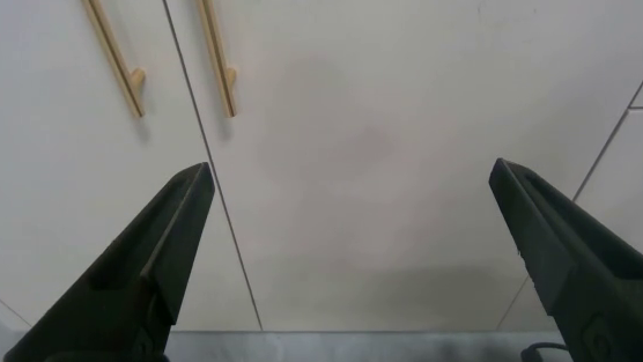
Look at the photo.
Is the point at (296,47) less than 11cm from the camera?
no

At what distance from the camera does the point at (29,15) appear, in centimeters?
26.0

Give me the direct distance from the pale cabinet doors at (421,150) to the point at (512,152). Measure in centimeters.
8.6

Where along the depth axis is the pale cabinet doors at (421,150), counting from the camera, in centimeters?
34.3

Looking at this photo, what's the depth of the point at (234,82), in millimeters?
295

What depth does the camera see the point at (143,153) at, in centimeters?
34.5

